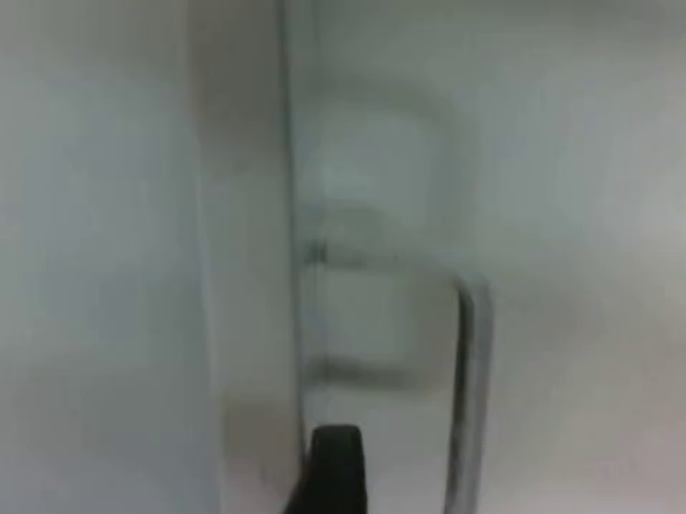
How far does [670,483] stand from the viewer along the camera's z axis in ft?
0.627

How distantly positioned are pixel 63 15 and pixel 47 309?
0.220 feet

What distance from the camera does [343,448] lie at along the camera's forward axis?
108 millimetres

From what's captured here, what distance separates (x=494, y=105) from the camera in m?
0.169

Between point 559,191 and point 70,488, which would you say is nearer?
point 559,191

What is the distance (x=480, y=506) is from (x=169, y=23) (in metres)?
0.124

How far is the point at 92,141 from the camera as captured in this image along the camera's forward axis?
0.185 m

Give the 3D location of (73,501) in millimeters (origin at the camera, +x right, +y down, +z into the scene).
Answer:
(-67, 61, 218)

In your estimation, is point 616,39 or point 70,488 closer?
point 616,39

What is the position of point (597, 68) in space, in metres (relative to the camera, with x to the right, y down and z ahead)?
(0.047, -0.035, 0.164)

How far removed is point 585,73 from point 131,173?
9.4cm

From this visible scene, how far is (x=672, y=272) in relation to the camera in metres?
0.175

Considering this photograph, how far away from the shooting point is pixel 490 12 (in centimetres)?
16.4

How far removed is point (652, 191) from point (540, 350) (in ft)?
0.129

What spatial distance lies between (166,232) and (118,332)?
2.8 centimetres

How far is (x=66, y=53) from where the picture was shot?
0.179 meters

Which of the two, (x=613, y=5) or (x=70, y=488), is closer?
(x=613, y=5)

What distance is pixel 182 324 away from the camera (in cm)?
19.7

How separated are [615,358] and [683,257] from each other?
0.025 metres

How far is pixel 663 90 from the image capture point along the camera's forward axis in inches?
6.45

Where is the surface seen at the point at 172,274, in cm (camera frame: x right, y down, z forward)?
(-3.8, 0.4, 19.3)
